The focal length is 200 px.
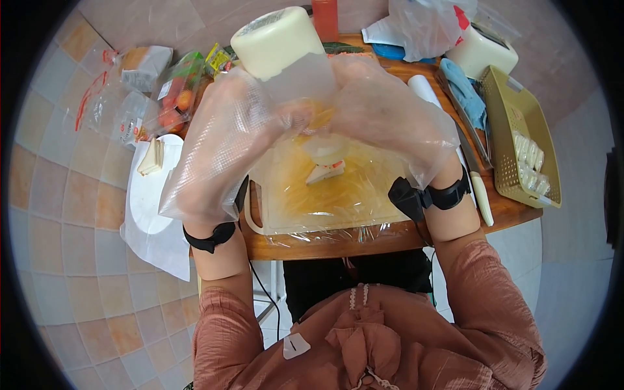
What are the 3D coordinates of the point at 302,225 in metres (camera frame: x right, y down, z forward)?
(-0.021, 0.046, 0.341)

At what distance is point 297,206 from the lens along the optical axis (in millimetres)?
350

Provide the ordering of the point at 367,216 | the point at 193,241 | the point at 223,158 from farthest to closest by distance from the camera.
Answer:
the point at 367,216, the point at 193,241, the point at 223,158

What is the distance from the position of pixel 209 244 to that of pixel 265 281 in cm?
93.6

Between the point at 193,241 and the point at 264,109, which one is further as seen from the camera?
the point at 193,241

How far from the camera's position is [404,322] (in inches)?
7.64

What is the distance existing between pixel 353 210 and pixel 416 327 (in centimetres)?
21.6

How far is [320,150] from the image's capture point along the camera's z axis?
0.216m

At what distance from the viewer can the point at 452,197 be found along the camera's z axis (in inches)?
7.07

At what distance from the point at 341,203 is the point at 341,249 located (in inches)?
3.16

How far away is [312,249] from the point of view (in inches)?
13.41

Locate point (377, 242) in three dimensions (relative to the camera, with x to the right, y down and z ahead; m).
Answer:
(0.110, 0.078, 0.334)

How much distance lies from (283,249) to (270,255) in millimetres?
28

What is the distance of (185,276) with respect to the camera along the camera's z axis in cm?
35.6

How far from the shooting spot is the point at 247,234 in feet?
1.163

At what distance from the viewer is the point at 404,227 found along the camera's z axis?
0.331 meters

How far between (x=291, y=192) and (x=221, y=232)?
172mm

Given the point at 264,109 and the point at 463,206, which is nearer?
the point at 264,109

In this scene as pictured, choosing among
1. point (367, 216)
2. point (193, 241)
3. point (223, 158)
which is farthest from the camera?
point (367, 216)

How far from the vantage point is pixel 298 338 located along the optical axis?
0.204 m

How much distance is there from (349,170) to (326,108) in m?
0.208

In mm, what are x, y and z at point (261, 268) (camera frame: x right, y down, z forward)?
(-296, 393, 1052)
